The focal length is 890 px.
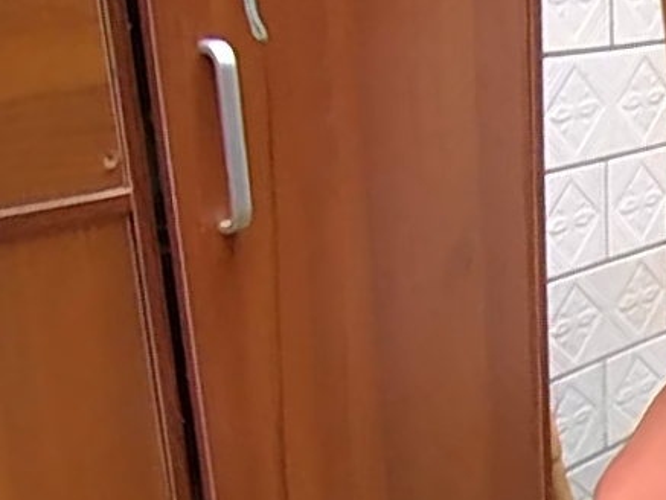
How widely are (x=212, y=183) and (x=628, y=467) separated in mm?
261

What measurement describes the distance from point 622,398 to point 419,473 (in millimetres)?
717

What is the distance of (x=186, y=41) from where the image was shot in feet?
1.525

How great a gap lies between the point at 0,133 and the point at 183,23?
10.4 centimetres

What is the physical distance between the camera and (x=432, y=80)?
0.577m

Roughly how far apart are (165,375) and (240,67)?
17.9 cm

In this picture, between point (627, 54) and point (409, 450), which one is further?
point (627, 54)

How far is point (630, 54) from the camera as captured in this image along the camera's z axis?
44.91 inches

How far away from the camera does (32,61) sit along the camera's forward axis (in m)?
0.454

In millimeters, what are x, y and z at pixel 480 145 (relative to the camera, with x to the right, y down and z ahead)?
(104, -73, 611)

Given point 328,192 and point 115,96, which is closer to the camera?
point 115,96

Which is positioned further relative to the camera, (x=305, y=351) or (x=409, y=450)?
(x=409, y=450)

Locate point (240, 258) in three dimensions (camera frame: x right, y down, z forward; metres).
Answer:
(-0.052, 0.005, 0.511)

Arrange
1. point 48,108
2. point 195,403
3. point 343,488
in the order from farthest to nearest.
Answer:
1. point 343,488
2. point 195,403
3. point 48,108

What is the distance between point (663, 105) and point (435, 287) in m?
0.737

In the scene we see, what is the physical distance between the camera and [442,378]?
2.094 ft

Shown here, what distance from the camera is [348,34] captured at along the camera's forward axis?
0.530m

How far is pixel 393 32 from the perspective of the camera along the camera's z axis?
1.816 ft

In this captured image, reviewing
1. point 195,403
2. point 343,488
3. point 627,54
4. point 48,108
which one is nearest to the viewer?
point 48,108

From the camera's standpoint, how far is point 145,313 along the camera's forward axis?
1.659ft

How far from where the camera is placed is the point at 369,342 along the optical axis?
594 mm

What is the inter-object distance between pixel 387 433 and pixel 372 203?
16.7 cm

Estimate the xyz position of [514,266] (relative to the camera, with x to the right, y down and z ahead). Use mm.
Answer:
(136, 12, 652)
